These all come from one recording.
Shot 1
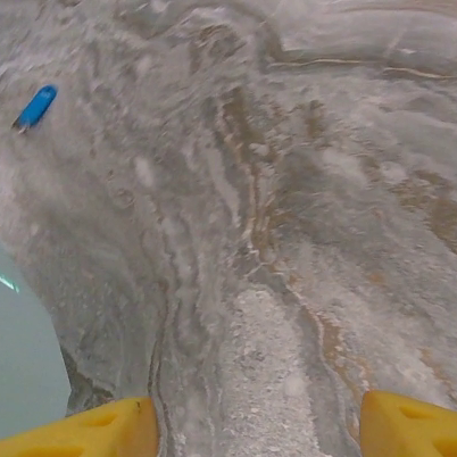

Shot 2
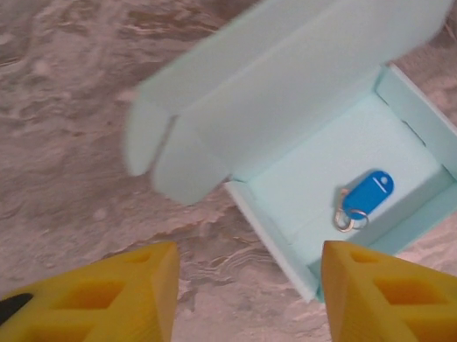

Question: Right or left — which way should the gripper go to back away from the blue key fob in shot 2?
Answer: left

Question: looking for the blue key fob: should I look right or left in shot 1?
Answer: left

